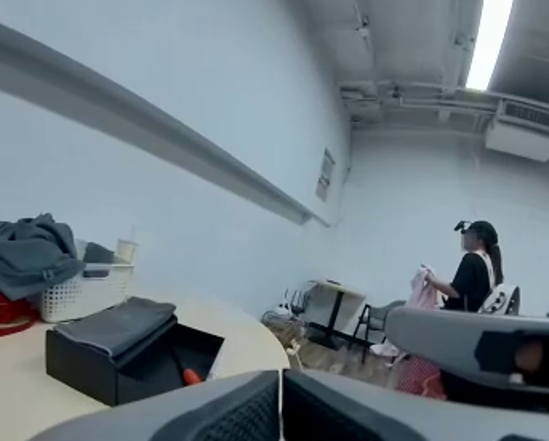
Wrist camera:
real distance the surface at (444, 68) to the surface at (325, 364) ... 3.23 meters
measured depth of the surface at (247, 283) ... 1.99 meters
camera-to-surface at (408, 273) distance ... 2.76 meters
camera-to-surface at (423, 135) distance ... 2.99 meters
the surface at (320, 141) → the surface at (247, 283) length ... 1.61 meters
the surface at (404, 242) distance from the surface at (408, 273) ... 0.39 meters
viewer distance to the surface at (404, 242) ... 2.87 meters
